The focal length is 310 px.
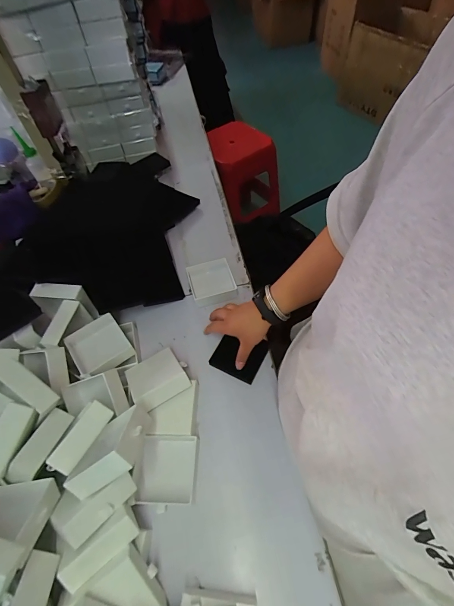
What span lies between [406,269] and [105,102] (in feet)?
2.847

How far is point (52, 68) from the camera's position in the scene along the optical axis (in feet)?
2.252

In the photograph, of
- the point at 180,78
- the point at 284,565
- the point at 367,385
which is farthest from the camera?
the point at 180,78

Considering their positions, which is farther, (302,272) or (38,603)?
(302,272)

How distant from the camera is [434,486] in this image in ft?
0.528

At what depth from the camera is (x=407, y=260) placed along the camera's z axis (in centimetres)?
18.9

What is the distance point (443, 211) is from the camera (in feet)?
0.591

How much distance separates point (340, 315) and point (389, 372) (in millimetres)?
53

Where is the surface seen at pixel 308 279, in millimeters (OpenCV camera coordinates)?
(121, -35, 468)

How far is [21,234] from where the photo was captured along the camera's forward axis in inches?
30.63

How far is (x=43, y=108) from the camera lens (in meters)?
0.687

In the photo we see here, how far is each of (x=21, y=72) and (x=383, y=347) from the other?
87.6cm

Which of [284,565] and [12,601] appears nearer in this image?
[12,601]

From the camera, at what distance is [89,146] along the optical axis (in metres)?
0.867

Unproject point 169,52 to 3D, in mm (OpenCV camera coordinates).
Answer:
(-266, -1163, 1474)

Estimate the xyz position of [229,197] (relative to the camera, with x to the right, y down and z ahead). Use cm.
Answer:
(1.4, -50.8, 151.6)

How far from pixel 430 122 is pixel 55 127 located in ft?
2.651

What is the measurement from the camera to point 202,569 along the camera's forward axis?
409 millimetres

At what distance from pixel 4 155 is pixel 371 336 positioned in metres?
0.981

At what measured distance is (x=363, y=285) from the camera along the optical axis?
20.7cm

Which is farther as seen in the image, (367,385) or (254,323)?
(254,323)

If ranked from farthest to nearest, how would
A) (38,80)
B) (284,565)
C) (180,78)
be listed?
(180,78) → (38,80) → (284,565)

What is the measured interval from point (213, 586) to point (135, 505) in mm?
142
